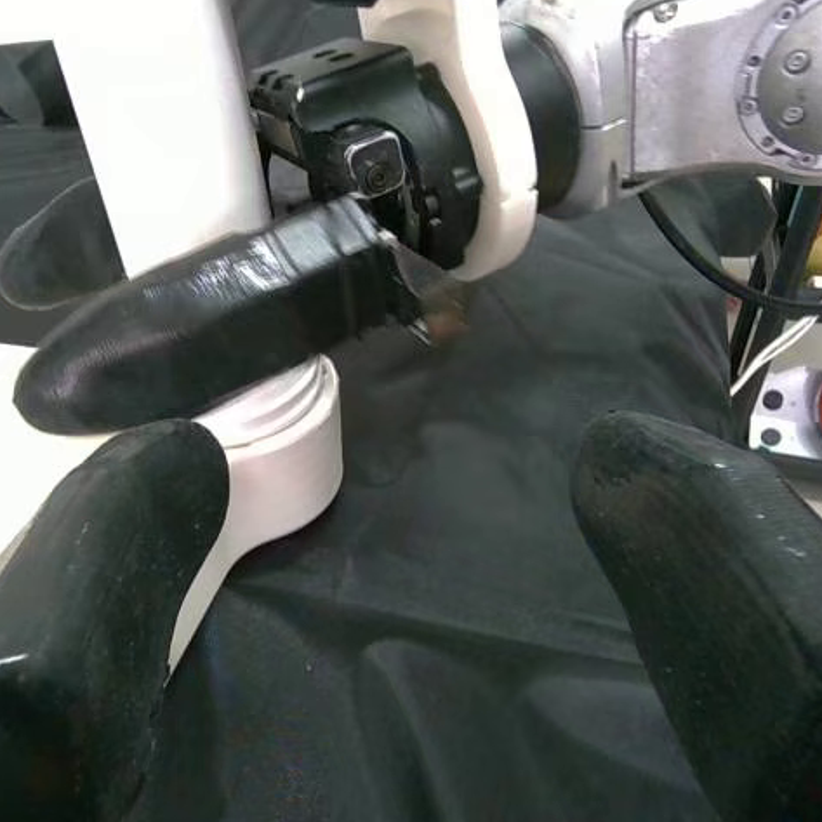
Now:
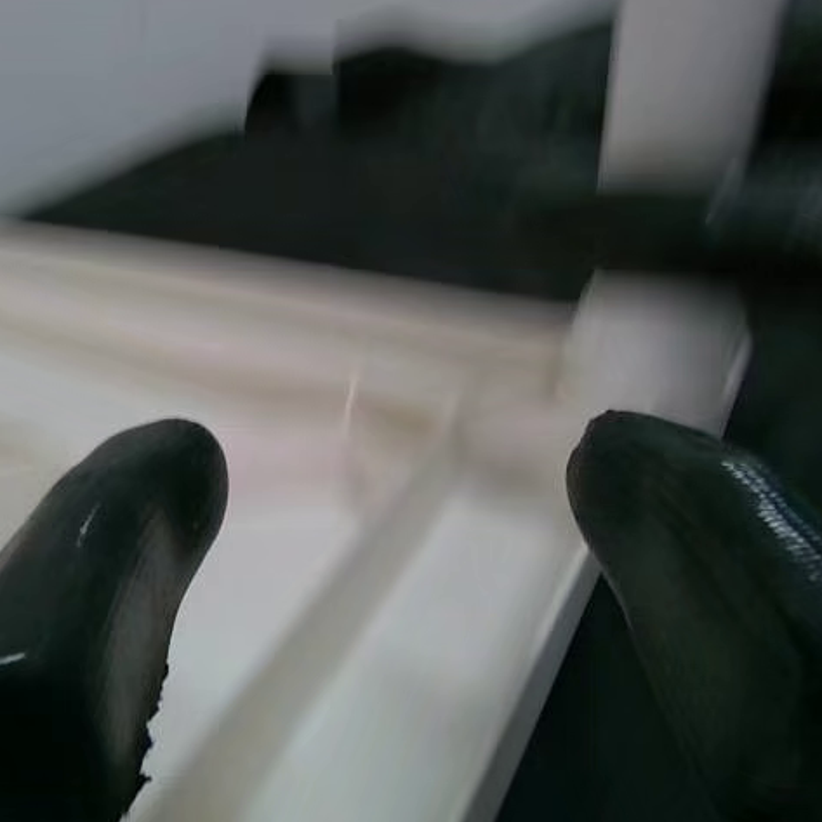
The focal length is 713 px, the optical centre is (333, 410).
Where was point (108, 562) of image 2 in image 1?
on the gripper
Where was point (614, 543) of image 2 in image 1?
on the gripper
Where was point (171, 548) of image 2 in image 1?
on the gripper
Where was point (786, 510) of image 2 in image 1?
on the gripper
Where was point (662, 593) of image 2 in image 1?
on the gripper
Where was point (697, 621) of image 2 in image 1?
on the gripper
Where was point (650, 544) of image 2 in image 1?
on the gripper
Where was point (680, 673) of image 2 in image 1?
on the gripper
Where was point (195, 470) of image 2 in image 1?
on the gripper
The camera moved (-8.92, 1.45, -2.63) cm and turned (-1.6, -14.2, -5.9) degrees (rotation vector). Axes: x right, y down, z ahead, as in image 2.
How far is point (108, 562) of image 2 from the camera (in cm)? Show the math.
Same point in image 1: it moves with the camera, so can't triangulate
Depth ~ 6.5 cm
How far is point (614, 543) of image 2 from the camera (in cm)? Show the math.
Same point in image 1: it moves with the camera, so can't triangulate
Depth ~ 8.7 cm
